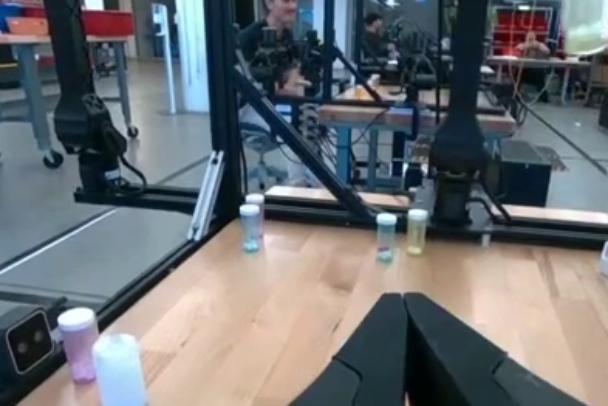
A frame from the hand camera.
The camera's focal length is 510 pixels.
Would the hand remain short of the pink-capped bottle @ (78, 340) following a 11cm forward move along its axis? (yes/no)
Yes
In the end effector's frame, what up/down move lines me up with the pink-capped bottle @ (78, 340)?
Down by 6.9in
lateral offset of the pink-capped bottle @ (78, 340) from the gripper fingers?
Left by 9.7in
